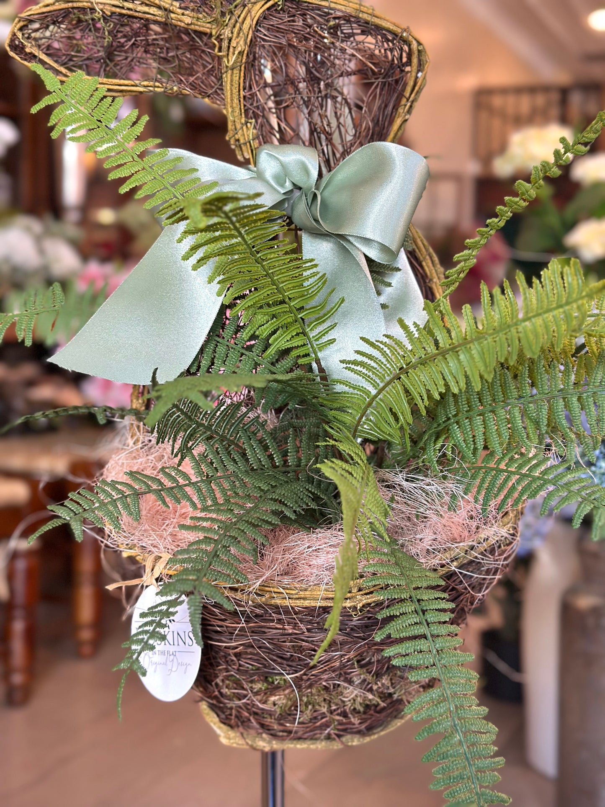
The longest measurement of the pink sisal nest at (x=315, y=550) is around 26.6 cm.
Seen from the camera, the artificial fern frond at (x=221, y=538) lies at a depth of 67.5 cm.
In the real world, the longest dimension of the white oval tag at (x=169, y=653) is about 7.6 cm.
